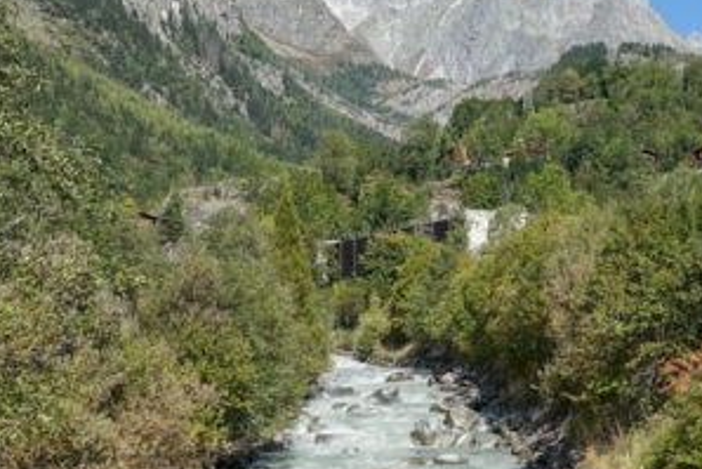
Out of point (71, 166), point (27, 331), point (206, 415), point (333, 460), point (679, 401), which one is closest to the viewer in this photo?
point (27, 331)

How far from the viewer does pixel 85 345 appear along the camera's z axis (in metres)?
25.5

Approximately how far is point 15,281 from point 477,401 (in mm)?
51089

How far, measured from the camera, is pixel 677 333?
36541 mm

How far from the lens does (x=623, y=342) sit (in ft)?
131

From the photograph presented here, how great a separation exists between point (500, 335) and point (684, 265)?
24985mm

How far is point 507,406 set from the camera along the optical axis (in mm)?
61553

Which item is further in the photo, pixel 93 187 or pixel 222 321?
pixel 222 321

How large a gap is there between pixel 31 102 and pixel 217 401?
51.7 ft

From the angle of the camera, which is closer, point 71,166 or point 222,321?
point 71,166

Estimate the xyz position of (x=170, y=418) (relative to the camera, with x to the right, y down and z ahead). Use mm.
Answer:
(-5866, 6014, 34109)

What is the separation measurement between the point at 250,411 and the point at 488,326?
78.0 feet

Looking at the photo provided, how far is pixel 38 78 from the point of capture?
23.2 meters

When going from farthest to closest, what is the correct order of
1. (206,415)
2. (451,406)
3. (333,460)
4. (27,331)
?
(451,406)
(333,460)
(206,415)
(27,331)

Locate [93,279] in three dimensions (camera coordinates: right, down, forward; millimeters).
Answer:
(-4896, 878, 20242)

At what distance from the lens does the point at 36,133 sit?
70.1 feet

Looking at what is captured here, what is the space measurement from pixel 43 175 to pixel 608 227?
3683cm

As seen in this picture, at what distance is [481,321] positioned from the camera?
71133 millimetres

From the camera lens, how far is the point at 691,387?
27544 mm

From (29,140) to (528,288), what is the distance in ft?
131

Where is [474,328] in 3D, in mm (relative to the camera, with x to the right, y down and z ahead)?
(8867, 6759, 74093)

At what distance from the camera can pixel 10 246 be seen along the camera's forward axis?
19.5 metres

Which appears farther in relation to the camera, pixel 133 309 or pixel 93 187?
pixel 133 309
